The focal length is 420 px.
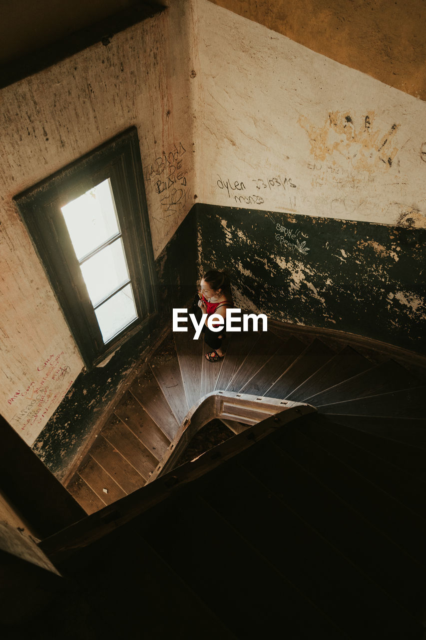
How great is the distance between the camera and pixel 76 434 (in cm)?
414

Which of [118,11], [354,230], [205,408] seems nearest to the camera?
[118,11]

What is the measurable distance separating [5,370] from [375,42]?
3347mm

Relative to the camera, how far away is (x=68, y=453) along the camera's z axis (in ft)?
13.5

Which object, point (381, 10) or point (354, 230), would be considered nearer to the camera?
point (381, 10)

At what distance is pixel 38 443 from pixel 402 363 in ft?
11.3

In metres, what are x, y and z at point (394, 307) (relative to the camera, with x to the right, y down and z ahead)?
(1.67, -0.11, 3.86)

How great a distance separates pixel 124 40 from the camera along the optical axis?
2963mm

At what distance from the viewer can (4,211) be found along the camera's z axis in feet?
8.55

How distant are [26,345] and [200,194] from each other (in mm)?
2528

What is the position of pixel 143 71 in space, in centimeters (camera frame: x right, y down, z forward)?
(-54, -194, 329)

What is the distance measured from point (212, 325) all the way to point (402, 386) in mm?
1949

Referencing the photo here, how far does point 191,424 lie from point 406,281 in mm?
2472

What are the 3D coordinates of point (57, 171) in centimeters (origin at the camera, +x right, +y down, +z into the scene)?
(-107, -102, 288)

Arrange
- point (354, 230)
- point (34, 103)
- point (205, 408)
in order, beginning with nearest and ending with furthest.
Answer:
point (34, 103)
point (354, 230)
point (205, 408)

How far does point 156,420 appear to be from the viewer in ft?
15.3

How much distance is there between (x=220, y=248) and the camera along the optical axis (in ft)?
16.2

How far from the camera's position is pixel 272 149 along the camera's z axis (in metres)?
3.81

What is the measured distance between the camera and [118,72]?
305 cm

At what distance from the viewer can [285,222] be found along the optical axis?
413 cm

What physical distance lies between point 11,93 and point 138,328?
257 centimetres

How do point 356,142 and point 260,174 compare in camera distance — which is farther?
point 260,174

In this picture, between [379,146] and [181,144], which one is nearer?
[379,146]
